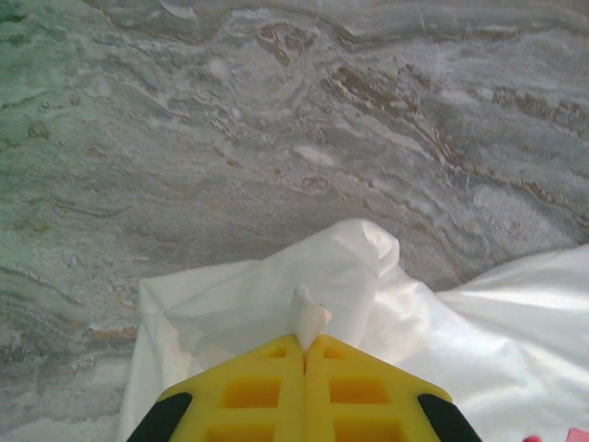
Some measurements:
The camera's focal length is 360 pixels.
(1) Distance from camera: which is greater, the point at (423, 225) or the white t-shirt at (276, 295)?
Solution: point at (423, 225)
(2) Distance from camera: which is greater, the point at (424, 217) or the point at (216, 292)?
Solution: point at (424, 217)
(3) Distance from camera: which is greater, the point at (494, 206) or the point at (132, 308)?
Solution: point at (494, 206)
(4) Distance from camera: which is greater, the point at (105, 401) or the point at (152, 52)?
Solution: point at (152, 52)
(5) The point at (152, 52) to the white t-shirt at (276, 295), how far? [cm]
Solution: 22.4
